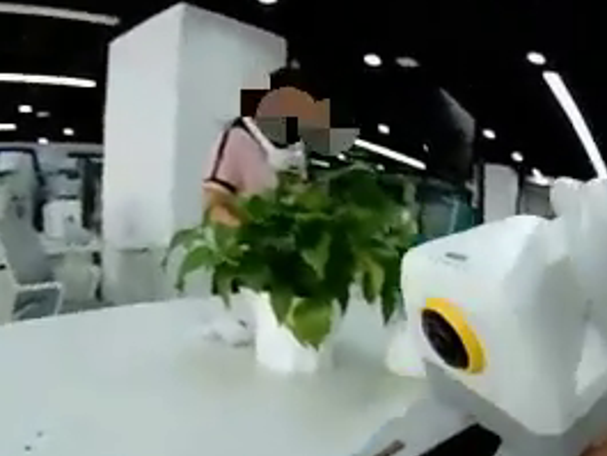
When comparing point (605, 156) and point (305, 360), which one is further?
point (605, 156)

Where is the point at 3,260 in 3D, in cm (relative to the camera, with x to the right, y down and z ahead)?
(-146.2, 7.1, 206.5)

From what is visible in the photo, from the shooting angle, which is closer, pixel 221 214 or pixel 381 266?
pixel 381 266

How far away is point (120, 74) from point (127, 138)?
53.9cm

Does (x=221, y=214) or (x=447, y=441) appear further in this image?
(x=221, y=214)

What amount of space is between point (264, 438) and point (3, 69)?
4658 millimetres

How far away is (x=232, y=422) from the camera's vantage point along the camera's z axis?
0.541 metres

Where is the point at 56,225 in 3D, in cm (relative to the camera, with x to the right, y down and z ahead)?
(-170.2, -10.1, 308.8)

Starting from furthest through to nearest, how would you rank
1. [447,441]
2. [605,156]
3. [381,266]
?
[605,156] → [381,266] → [447,441]

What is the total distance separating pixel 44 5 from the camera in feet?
10.119

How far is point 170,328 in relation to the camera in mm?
935

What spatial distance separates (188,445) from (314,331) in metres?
0.268

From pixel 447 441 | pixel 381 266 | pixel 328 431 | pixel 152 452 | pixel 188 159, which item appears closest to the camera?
pixel 447 441

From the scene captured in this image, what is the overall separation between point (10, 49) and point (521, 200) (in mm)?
5835

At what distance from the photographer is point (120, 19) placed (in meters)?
3.508

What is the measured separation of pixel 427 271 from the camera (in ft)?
0.486

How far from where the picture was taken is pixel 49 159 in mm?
5053

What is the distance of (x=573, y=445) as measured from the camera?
11.9cm

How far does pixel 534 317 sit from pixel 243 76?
11.062ft

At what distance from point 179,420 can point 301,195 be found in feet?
1.234

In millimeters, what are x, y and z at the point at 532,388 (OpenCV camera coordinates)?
(65, 39, 119)

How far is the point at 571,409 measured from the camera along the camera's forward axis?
11.6 cm

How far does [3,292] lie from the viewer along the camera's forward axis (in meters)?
2.066
